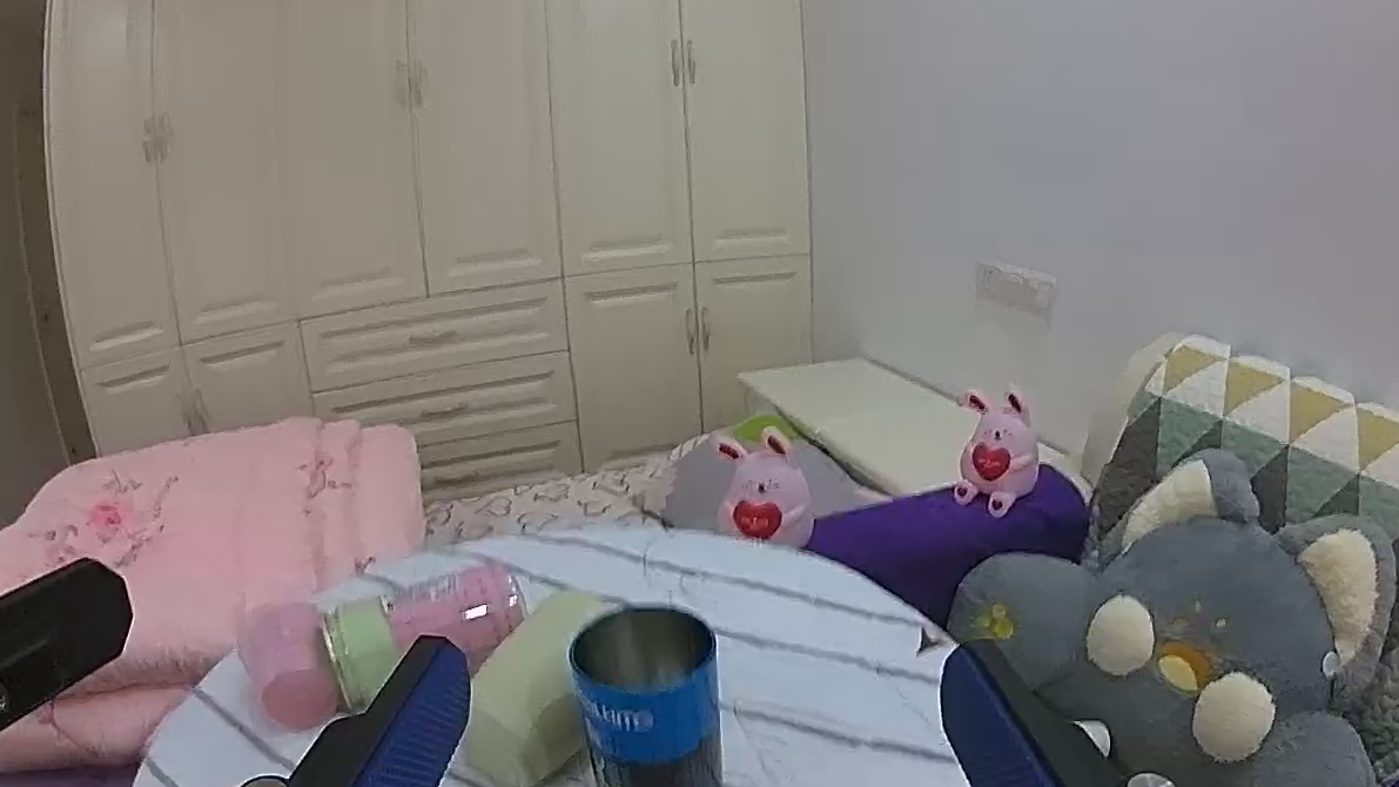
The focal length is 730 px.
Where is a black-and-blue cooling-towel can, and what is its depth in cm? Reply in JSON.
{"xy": [658, 722], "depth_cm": 28.9}
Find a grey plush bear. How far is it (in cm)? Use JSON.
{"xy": [1213, 643], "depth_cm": 60.4}
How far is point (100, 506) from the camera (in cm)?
103.7
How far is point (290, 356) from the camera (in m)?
1.821
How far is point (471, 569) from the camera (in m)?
0.458
